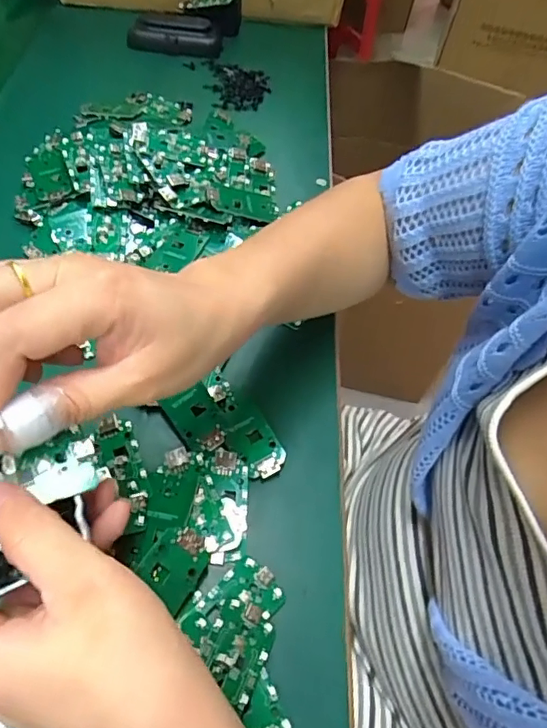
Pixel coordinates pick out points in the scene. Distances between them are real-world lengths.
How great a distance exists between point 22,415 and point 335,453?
215mm

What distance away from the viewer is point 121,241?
403 mm

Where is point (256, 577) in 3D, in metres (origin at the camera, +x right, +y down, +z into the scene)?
(-0.013, 0.119, 0.294)

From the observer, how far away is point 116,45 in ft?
1.90

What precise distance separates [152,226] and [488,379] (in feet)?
0.93

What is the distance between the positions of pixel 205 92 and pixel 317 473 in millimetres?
440

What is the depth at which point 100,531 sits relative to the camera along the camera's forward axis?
0.711 ft

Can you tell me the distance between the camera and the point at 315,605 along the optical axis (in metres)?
0.29

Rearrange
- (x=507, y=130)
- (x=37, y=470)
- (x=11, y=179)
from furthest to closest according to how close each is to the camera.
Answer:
(x=11, y=179) → (x=507, y=130) → (x=37, y=470)

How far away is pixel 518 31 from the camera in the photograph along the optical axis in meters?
1.84

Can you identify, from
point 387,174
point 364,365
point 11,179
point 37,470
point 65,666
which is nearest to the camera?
point 65,666

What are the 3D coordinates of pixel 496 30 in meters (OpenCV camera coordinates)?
(0.734, -1.133, 1.839)

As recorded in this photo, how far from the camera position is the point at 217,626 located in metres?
0.27

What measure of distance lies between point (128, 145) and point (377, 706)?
18.23 inches

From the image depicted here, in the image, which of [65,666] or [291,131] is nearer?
[65,666]

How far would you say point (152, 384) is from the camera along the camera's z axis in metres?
0.20

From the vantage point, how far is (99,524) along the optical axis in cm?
21.8

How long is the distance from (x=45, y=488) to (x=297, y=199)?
361mm

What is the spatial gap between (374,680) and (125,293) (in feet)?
1.09

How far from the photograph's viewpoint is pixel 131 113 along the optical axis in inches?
19.47

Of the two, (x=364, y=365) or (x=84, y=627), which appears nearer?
(x=84, y=627)

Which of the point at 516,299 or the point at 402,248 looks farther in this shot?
the point at 402,248

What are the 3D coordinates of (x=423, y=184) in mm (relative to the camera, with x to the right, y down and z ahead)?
(82, -103, 307)
